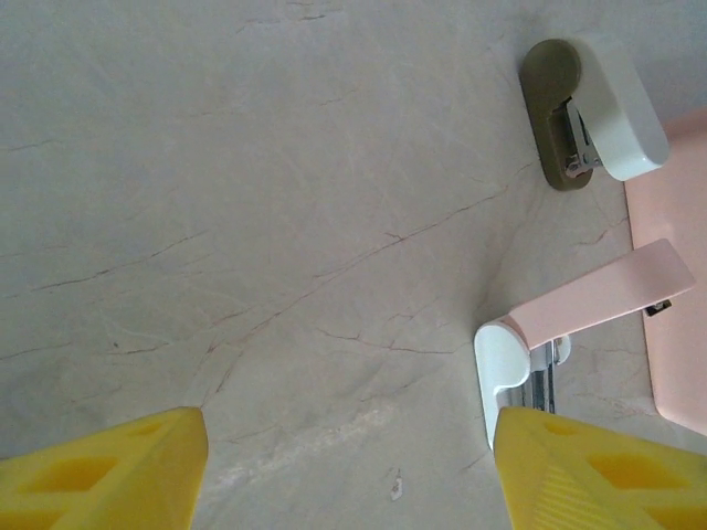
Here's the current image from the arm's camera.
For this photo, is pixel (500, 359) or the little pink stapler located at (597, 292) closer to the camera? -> little pink stapler located at (597, 292)
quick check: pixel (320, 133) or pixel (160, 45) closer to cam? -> pixel (160, 45)
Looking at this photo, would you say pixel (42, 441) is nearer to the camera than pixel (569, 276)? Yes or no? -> Yes.
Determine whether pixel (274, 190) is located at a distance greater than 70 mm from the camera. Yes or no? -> Yes.
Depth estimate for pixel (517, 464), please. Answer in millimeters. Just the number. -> 82
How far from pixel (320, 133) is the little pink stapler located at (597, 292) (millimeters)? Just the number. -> 99
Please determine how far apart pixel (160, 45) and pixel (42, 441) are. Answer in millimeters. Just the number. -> 108
